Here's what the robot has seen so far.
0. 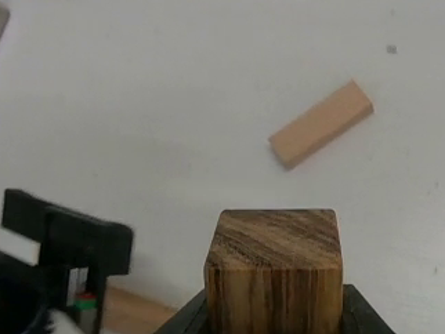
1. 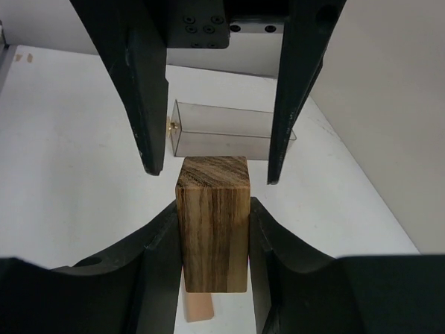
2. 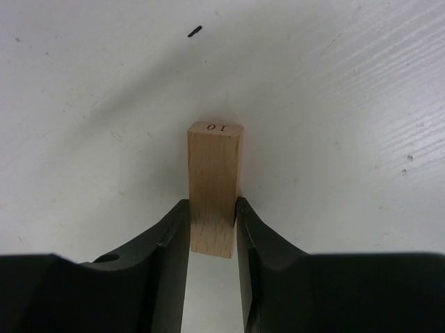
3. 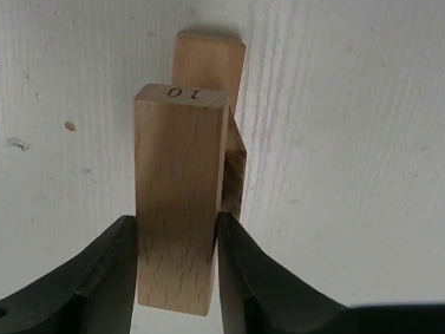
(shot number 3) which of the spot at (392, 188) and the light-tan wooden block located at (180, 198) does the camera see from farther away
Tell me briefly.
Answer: Probably the spot at (392, 188).
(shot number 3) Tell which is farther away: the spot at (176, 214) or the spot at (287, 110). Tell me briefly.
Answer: The spot at (287, 110).
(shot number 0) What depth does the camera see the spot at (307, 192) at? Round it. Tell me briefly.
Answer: Approximately 38 centimetres.
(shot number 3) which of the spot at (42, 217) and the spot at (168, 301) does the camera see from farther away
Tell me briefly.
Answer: The spot at (42, 217), I'd say.
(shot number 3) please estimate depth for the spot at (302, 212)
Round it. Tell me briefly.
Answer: Around 25 centimetres.
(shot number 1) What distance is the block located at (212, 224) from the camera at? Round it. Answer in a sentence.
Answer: The block located at (212, 224) sits about 12 centimetres away.
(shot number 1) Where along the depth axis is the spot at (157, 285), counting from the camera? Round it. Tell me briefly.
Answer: 9 centimetres from the camera.
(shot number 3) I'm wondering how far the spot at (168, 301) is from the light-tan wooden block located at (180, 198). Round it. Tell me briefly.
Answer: Roughly 4 centimetres in a straight line.
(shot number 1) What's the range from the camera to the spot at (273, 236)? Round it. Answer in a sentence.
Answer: The camera is 9 centimetres from the spot at (273, 236).
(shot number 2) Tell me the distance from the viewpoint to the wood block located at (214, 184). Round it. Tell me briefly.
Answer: 13 centimetres.
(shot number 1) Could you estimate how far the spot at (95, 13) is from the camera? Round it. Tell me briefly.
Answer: Estimated at 12 centimetres.
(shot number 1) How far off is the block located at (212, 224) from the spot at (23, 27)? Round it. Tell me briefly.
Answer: Straight line: 76 centimetres.
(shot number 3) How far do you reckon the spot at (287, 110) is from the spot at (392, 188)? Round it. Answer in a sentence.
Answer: My estimate is 7 centimetres.
